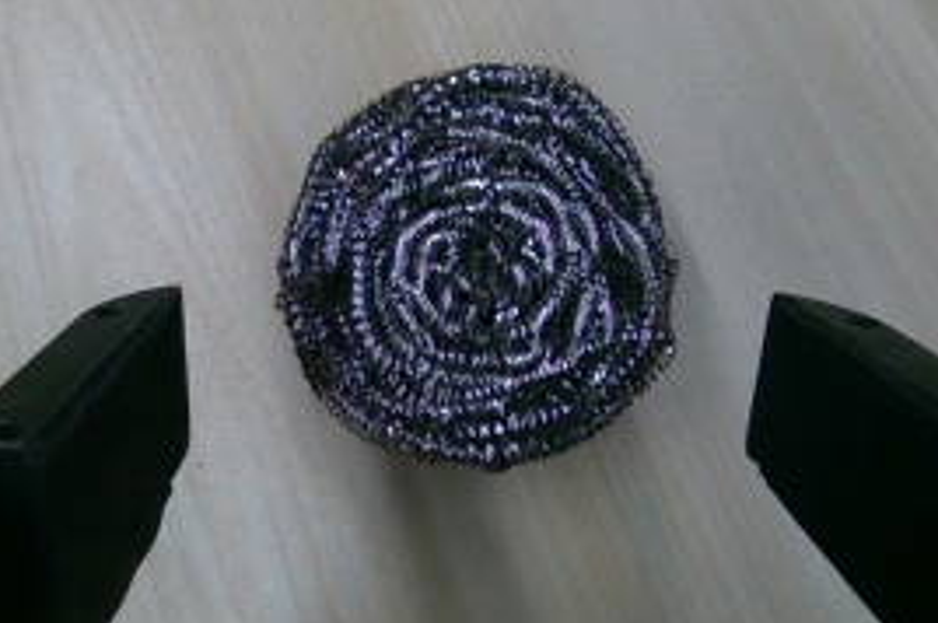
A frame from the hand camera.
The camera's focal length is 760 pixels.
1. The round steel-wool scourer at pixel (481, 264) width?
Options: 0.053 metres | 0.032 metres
0.053 metres
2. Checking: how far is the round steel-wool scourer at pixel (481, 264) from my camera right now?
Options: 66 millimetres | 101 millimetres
101 millimetres
